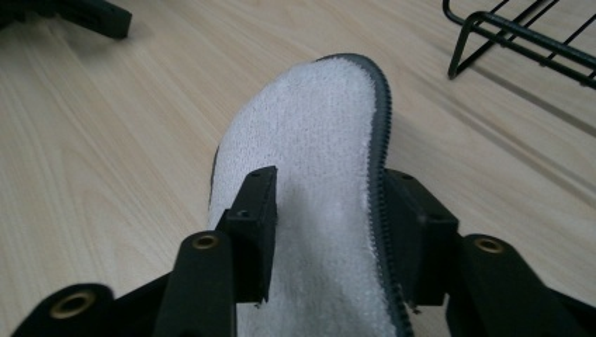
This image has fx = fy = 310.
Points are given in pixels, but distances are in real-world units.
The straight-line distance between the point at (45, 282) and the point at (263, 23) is 0.202 m.
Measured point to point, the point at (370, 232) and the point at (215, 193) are 0.085 m apart.
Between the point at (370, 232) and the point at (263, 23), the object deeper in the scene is the point at (263, 23).
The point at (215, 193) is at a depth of 0.145 m.
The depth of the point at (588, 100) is 0.158 m.
